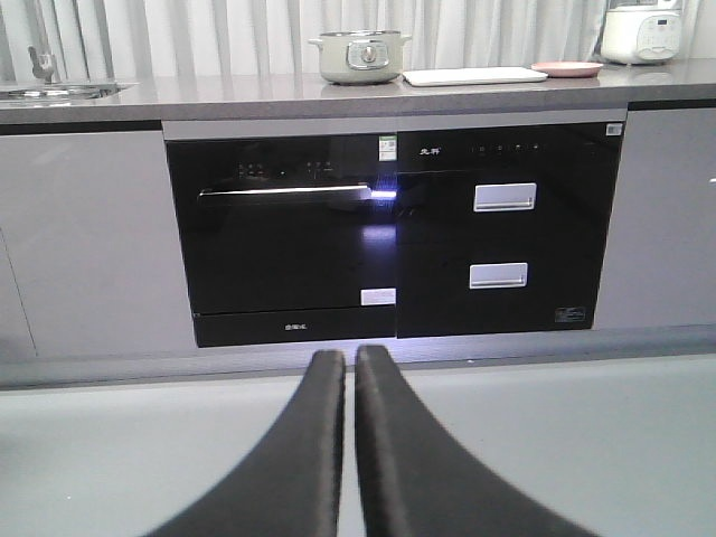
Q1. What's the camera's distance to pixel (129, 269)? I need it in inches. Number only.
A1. 59

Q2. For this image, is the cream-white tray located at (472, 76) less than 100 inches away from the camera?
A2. yep

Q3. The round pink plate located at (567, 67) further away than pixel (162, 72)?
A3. nope

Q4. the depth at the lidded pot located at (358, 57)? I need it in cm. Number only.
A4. 150

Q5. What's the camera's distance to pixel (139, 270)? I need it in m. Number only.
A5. 1.50

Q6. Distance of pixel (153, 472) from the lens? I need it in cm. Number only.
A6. 131

